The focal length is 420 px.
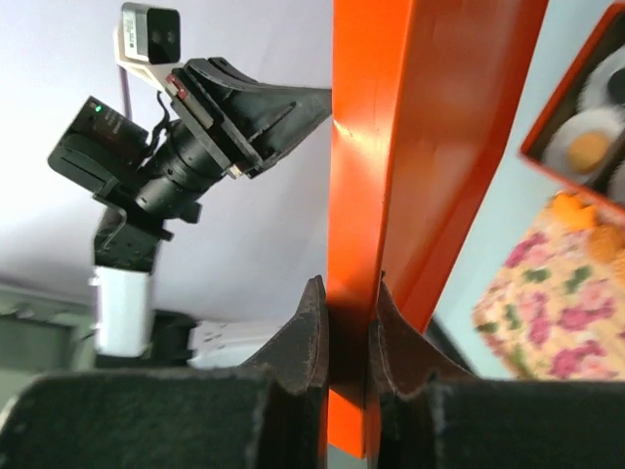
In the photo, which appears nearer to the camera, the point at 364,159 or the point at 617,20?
the point at 364,159

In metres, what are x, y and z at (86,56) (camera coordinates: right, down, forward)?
(-0.342, -0.272, 0.675)

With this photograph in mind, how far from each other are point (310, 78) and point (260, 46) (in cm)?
9.9

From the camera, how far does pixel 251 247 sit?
2.960 feet

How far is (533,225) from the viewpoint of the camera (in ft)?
1.670

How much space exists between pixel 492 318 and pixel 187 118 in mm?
433

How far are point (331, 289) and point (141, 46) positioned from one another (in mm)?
316

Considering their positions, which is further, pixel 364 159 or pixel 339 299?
pixel 339 299

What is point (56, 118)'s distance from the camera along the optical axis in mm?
710

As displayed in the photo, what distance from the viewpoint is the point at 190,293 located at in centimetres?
92.9

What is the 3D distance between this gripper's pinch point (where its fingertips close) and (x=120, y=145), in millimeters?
296

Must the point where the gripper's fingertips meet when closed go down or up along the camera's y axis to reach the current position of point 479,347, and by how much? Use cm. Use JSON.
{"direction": "down", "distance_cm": 13.3}

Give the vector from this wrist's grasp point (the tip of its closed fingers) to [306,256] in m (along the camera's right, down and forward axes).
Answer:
(-0.026, 0.032, 0.792)

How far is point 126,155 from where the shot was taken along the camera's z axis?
37.6 cm

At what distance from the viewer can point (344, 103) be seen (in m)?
0.084

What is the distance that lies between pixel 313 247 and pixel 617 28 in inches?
25.78

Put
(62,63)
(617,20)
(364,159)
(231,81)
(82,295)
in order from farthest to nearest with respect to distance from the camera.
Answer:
(82,295) > (62,63) > (617,20) > (231,81) > (364,159)

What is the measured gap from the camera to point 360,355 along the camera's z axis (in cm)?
8.0

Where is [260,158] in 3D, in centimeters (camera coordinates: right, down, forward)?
(-4.1, -6.1, 34.9)

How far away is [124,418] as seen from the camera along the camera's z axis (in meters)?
0.033

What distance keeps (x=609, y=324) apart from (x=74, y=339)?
864 mm

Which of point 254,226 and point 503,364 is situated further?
point 254,226

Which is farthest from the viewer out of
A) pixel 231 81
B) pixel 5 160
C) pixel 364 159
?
pixel 5 160

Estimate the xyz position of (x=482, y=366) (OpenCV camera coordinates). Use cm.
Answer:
(22.2, 17.2, 52.7)

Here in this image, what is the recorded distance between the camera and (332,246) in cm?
10.3

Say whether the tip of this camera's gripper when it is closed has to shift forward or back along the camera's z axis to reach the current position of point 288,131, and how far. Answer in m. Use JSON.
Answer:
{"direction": "forward", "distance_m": 0.200}

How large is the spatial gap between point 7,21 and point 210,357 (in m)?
0.554
